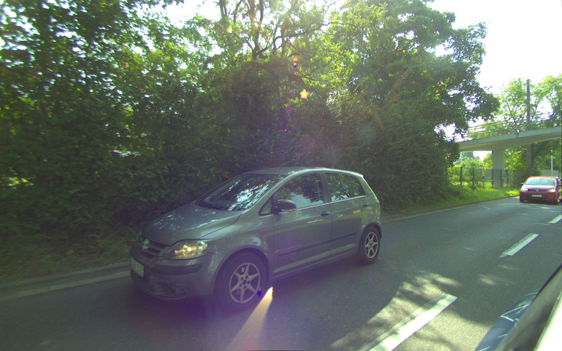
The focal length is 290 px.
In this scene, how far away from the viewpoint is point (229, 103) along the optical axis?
20.9 ft

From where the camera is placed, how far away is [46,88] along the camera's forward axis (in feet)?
15.0

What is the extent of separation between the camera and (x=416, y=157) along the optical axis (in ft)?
38.9

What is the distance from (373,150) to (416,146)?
10.5ft

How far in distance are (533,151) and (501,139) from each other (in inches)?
240

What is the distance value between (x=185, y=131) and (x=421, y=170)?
9.76 m

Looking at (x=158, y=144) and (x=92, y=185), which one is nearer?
(x=92, y=185)

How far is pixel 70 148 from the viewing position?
4633 mm

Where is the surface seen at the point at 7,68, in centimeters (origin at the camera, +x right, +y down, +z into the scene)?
(-407, -151, 439)

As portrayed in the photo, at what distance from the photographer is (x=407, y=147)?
11200 mm

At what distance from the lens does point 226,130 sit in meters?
6.72

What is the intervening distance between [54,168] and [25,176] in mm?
765

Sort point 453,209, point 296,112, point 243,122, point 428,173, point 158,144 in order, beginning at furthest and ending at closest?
1. point 428,173
2. point 453,209
3. point 296,112
4. point 243,122
5. point 158,144

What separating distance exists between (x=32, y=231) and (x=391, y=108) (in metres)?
9.54

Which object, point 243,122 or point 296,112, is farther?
point 296,112

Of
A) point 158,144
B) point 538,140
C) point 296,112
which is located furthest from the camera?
point 538,140

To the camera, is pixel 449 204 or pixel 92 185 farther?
pixel 449 204

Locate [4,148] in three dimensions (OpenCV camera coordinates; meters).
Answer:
(-3.95, -0.33, 4.20)

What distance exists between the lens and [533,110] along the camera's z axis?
30332 mm

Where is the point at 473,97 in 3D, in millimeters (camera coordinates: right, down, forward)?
(10660, -3898, 15820)

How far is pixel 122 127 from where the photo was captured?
5570 millimetres

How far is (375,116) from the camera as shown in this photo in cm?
929

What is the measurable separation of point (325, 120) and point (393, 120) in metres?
3.28
